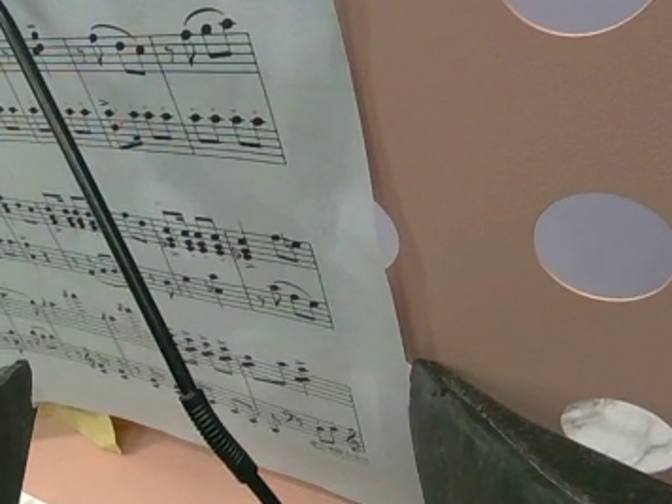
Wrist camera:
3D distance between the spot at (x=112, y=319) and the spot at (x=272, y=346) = 2.0 inches
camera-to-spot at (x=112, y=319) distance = 7.5 inches
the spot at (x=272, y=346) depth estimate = 6.5 inches
